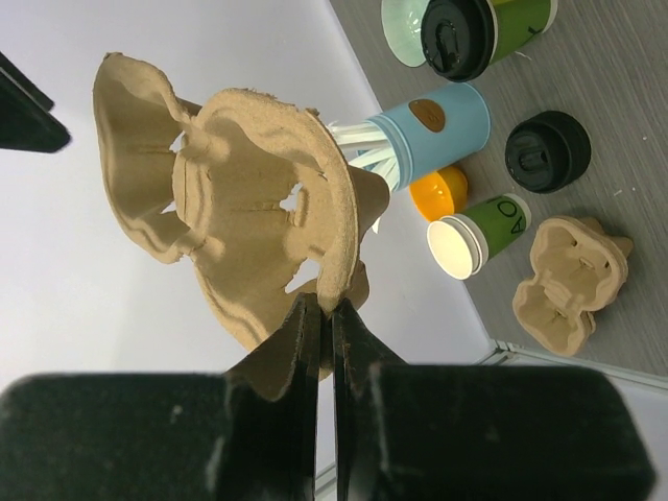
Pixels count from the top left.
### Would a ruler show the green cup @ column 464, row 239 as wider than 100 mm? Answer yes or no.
No.

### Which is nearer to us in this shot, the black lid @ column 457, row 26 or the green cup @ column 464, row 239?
The black lid.

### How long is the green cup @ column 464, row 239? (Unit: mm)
Roughly 142 mm.

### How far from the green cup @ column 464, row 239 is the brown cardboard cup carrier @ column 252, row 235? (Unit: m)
Roughly 0.381 m.

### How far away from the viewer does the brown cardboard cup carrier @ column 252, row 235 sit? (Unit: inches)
Roughly 7.7 in.

